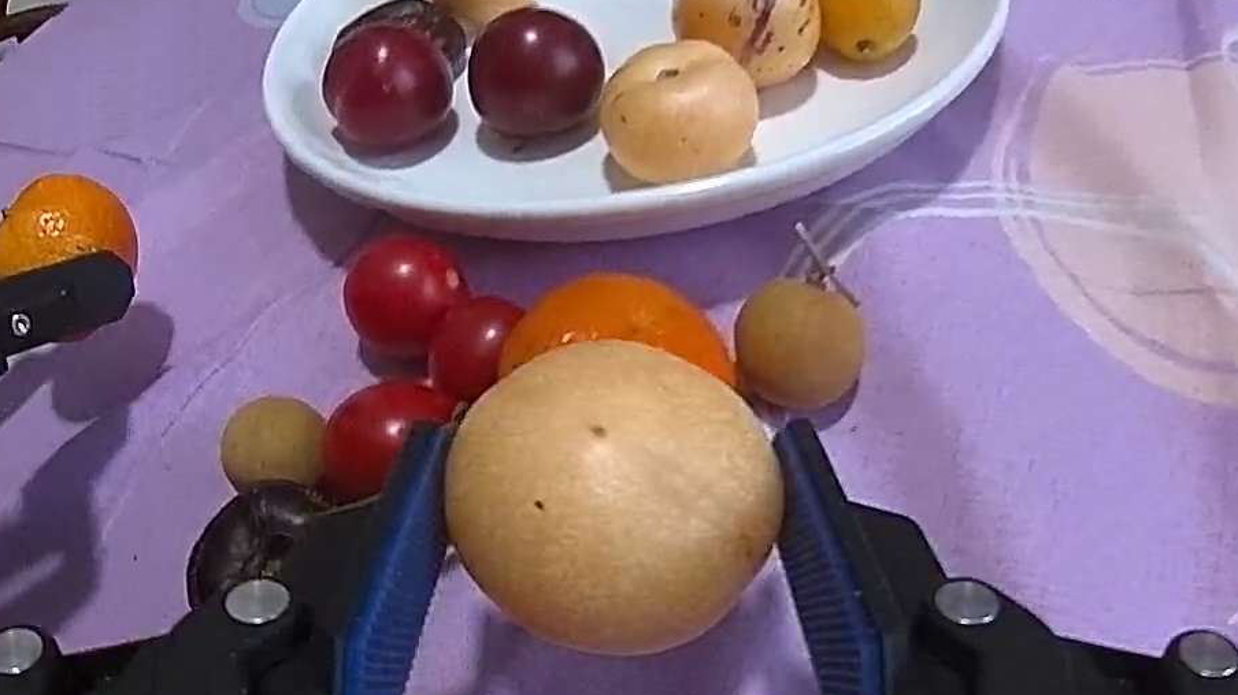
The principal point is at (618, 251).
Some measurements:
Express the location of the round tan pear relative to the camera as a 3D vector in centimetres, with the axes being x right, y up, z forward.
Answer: (0.0, -3.3, 9.7)
